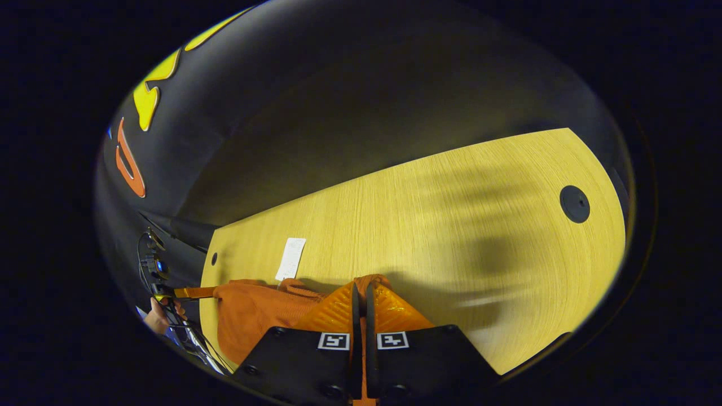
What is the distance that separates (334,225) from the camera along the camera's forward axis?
28.1cm

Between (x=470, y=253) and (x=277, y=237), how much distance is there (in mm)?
336

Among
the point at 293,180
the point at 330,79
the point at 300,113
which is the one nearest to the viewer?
the point at 330,79

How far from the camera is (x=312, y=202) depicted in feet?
1.094

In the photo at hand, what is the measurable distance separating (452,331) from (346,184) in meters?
0.280

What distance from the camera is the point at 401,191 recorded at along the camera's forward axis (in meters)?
0.253

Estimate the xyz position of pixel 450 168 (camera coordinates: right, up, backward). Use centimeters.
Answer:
(12.6, 6.4, -23.1)

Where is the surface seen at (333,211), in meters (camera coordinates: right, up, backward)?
(-0.047, -0.007, -0.296)

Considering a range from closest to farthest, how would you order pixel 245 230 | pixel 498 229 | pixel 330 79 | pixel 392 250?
pixel 330 79 → pixel 498 229 → pixel 392 250 → pixel 245 230

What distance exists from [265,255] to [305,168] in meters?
0.232

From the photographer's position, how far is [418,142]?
0.704ft

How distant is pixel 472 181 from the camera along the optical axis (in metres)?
0.207

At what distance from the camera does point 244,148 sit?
0.165m

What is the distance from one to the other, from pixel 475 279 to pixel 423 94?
212 millimetres

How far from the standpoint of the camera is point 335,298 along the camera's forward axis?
11.4 centimetres

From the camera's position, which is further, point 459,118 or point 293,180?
point 293,180

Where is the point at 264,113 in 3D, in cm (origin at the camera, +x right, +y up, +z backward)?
(-8.7, 9.5, -12.4)

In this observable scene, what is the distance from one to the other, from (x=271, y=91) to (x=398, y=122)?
12.9 cm

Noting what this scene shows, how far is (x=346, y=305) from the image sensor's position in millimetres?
107

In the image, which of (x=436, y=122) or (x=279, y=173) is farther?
(x=279, y=173)

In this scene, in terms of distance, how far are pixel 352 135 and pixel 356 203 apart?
0.418 feet

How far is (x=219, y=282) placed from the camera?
0.379m
